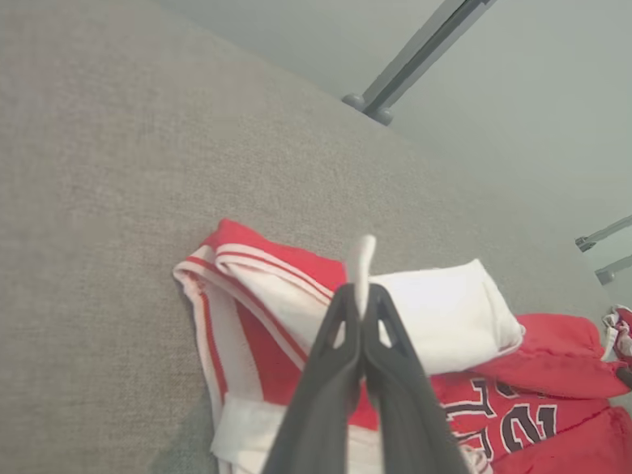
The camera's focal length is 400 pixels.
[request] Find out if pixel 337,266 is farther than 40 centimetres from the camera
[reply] No
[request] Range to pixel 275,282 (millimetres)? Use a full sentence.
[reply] From where the picture was taken, pixel 275,282 is about 172 millimetres away.
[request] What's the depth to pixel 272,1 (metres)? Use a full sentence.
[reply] Pixel 272,1 appears at a camera distance of 0.571 metres.
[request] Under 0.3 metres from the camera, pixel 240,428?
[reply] Yes
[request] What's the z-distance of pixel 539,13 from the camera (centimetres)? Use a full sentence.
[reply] The distance from the camera to pixel 539,13 is 62.1 centimetres.
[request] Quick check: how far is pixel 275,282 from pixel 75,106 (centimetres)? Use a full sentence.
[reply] Between pixel 275,282 and pixel 75,106, the distance is 13.3 centimetres.
